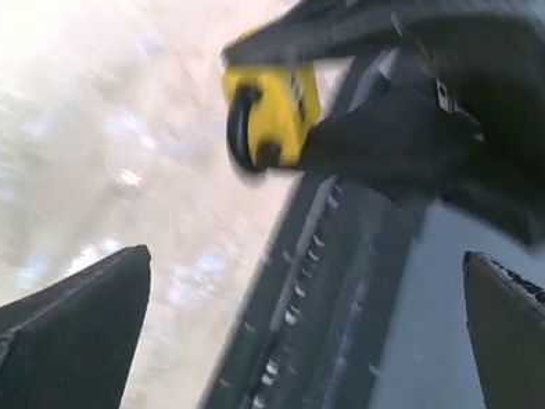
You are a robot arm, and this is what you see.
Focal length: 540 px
How far back from the lens is point 426,344 in m? -> It's about 0.527 m away.
how far away is point 386,354 from the camera in this shot
Answer in m. -> I'd estimate 0.488 m.
Is point 312,269 in front of point 110,178, as seen from the camera? -> no
Find the distance between point 282,305 and the camera. Answer in m. -> It's about 0.434 m away.
Is point 63,132 less than 0.45 m out from the lens? -> yes
Can you measure point 233,57 to point 312,269 in m? -> About 0.285 m apart.
